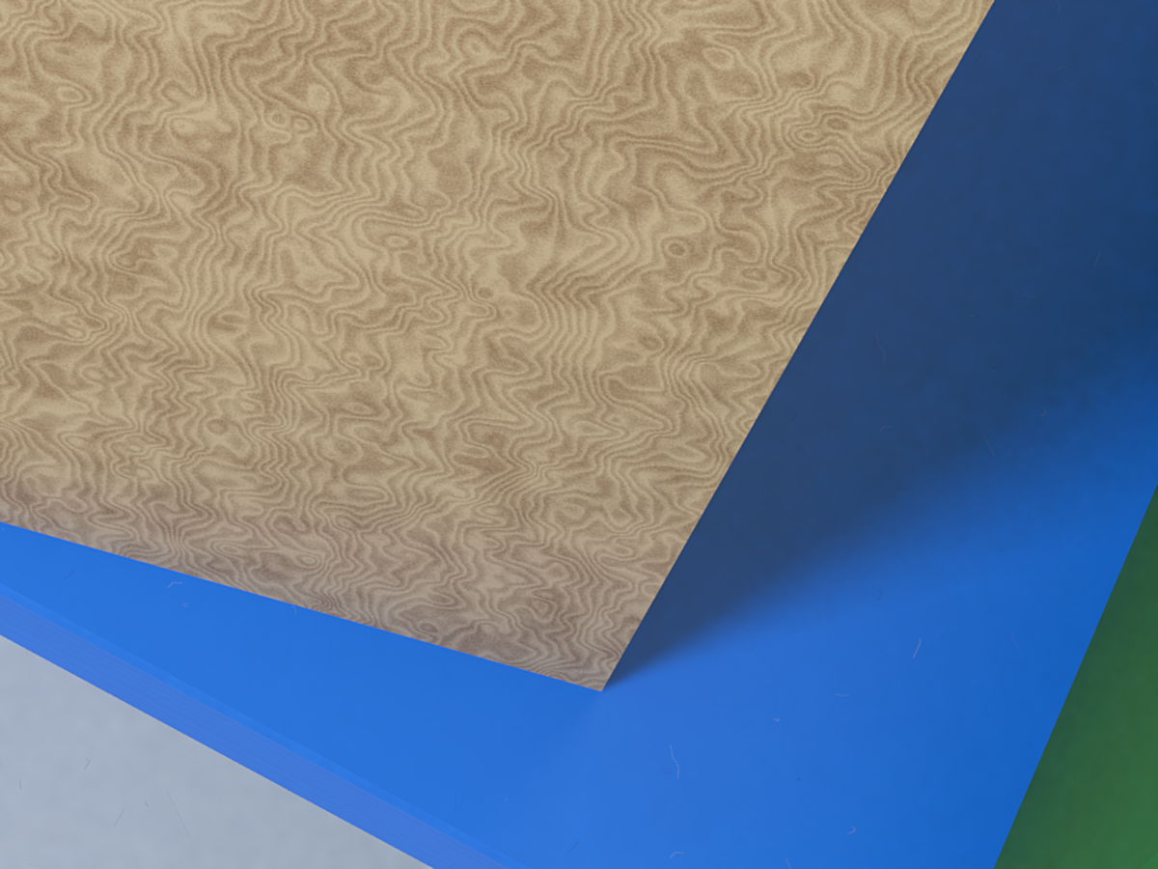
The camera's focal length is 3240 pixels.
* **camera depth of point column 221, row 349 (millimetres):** 797
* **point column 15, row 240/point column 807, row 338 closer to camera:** point column 15, row 240
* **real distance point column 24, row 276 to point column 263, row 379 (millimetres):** 64
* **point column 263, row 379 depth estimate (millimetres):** 805
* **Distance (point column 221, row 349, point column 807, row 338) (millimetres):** 247
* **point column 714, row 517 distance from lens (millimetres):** 950
